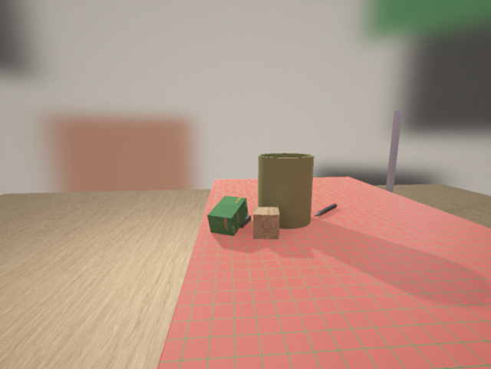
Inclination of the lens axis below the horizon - 12°
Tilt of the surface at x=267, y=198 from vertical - 0°
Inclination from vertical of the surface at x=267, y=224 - 0°
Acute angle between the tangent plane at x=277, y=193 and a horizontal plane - 90°
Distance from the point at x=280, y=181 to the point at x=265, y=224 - 0.09 metres
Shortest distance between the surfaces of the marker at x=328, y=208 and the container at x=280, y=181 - 0.01 metres
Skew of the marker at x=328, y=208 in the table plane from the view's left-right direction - 47°
